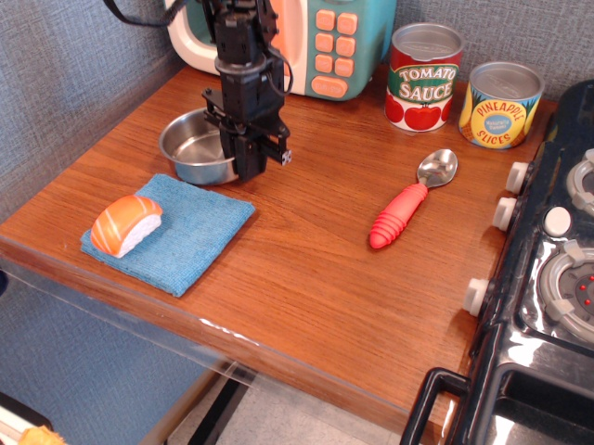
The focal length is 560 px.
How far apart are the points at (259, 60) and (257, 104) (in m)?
0.036
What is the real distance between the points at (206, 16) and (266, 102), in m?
0.083
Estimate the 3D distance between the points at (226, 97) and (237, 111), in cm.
1.4
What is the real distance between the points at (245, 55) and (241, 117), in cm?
5.2
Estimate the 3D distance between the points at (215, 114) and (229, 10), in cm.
10.0
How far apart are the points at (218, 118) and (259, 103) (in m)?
0.053
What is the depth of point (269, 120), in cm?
45.4
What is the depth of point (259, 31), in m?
0.420
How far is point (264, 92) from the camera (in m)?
0.455
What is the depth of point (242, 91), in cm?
43.8
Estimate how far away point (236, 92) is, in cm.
44.3
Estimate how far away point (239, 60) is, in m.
0.426
